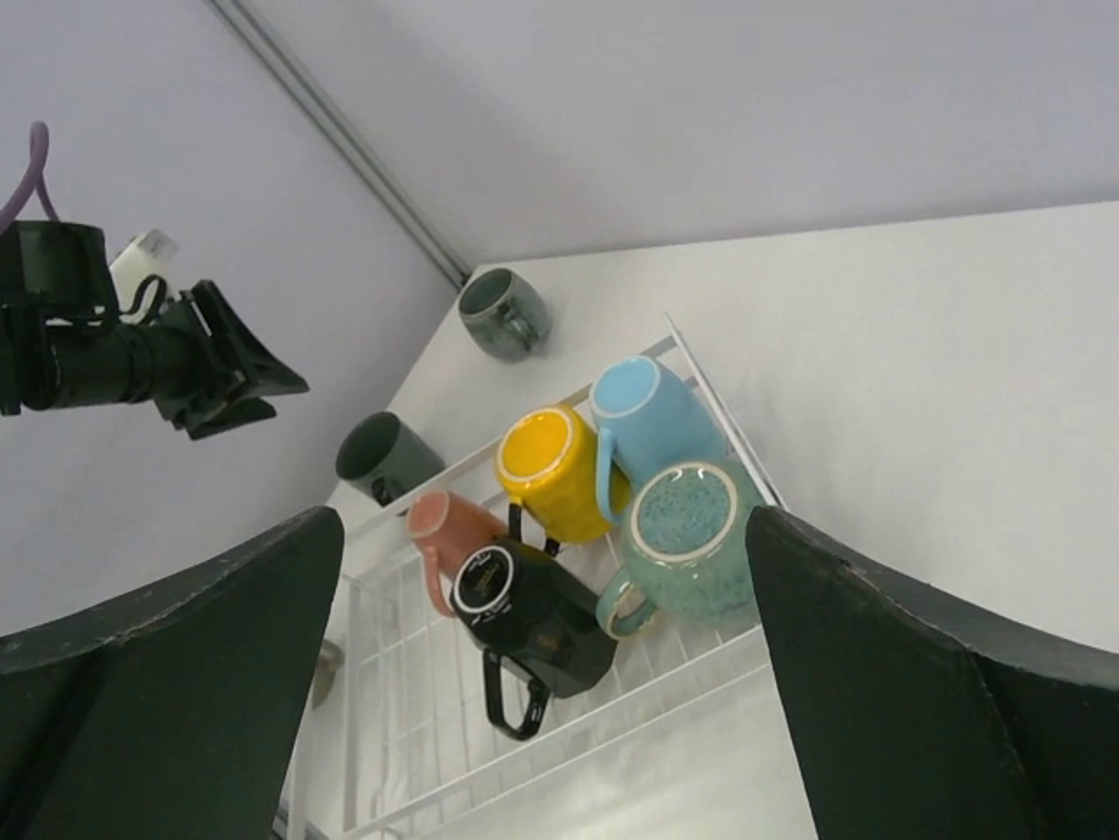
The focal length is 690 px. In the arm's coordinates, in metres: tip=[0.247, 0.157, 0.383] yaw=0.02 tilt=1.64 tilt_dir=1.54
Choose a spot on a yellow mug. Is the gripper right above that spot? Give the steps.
Yellow mug: pixel (546, 455)
Where the gripper would land: below the image
Error right in the image ~ -0.133 m
Error up in the image ~ 0.261 m
Image right, in the arm's axes = (cos(yaw), sin(yaw)) = (cos(0.02), sin(0.02)) = (1.000, 0.020)
Image up, in the arm's axes = (-sin(yaw), cos(yaw)) = (-0.020, 1.000)
Move = error right * image right + error up * image up = -0.133 * (1.000, 0.020) + 0.261 * (-0.020, 1.000) = (-0.138, 0.258) m
Target = tip + move = (0.247, 0.157) + (-0.138, 0.258) = (0.109, 0.415) m
Distance to move = sqrt((-0.138)**2 + 0.258**2) = 0.293 m
Lined up (within 0.02 m)? 0.293 >= 0.02, so no
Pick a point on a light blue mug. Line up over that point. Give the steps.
Light blue mug: pixel (654, 427)
Where the gripper would land: below the image
Error right in the image ~ -0.046 m
Error up in the image ~ 0.250 m
Image right, in the arm's axes = (cos(yaw), sin(yaw)) = (cos(0.02), sin(0.02)) = (1.000, 0.020)
Image up, in the arm's axes = (-sin(yaw), cos(yaw)) = (-0.020, 1.000)
Move = error right * image right + error up * image up = -0.046 * (1.000, 0.020) + 0.250 * (-0.020, 1.000) = (-0.051, 0.249) m
Target = tip + move = (0.247, 0.157) + (-0.051, 0.249) = (0.196, 0.406) m
Distance to move = sqrt((-0.051)**2 + 0.249**2) = 0.254 m
Lined up to begin with (within 0.02 m)? 0.254 >= 0.02, so no
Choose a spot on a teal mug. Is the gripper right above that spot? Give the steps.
Teal mug: pixel (686, 520)
Where the gripper would land: below the image
Error right in the image ~ -0.036 m
Error up in the image ~ 0.168 m
Image right, in the arm's axes = (cos(yaw), sin(yaw)) = (cos(0.02), sin(0.02)) = (1.000, 0.020)
Image up, in the arm's axes = (-sin(yaw), cos(yaw)) = (-0.020, 1.000)
Move = error right * image right + error up * image up = -0.036 * (1.000, 0.020) + 0.168 * (-0.020, 1.000) = (-0.039, 0.167) m
Target = tip + move = (0.247, 0.157) + (-0.039, 0.167) = (0.208, 0.324) m
Distance to move = sqrt((-0.039)**2 + 0.167**2) = 0.171 m
Lined up (within 0.02 m)? 0.171 >= 0.02, so no
